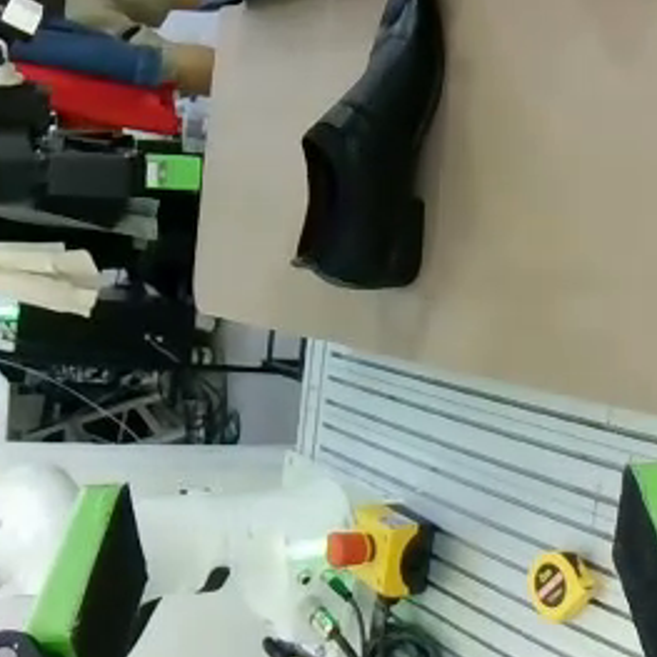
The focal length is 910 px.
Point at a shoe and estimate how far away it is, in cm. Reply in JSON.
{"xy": [365, 208], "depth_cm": 71.6}
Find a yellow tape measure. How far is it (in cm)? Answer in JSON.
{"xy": [558, 578], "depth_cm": 73.2}
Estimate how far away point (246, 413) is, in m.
3.088
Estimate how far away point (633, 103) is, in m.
0.566
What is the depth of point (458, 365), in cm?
69.5
